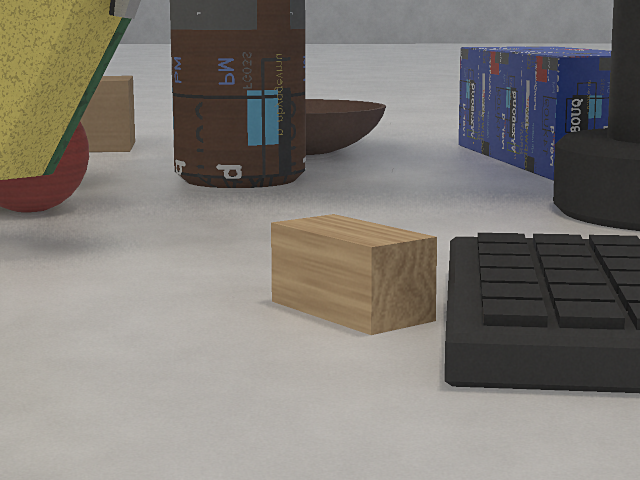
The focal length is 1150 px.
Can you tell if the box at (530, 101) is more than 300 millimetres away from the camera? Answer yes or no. Yes.
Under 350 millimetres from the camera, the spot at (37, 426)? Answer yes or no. Yes.
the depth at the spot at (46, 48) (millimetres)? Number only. 415
